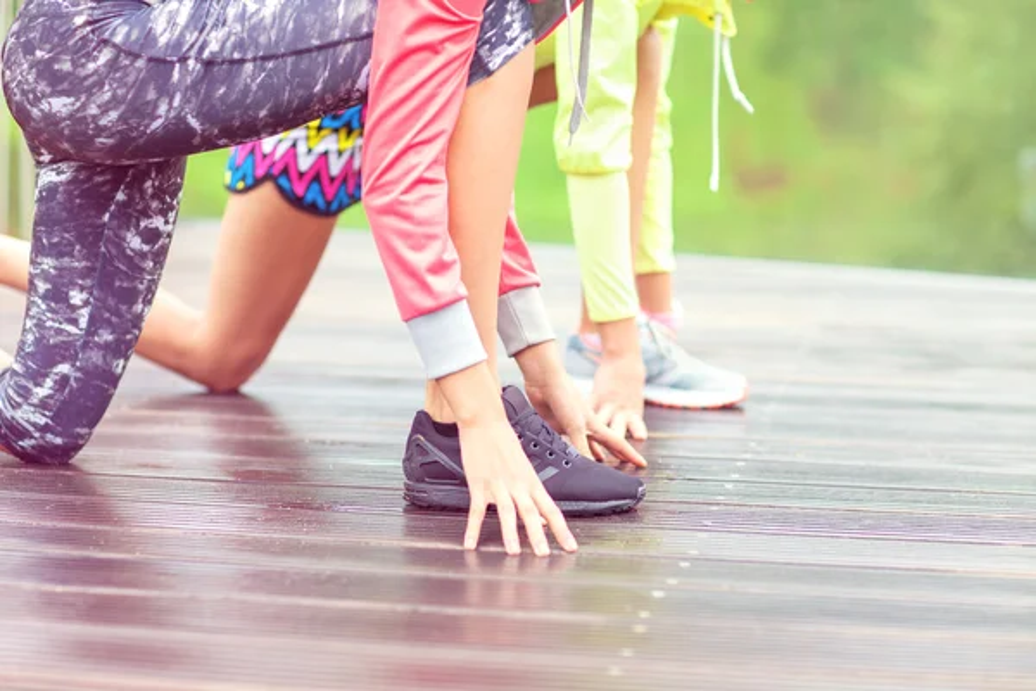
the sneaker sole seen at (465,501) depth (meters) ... 2.45
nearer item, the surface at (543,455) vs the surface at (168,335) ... surface at (543,455)
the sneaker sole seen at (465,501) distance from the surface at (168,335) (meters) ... 0.86
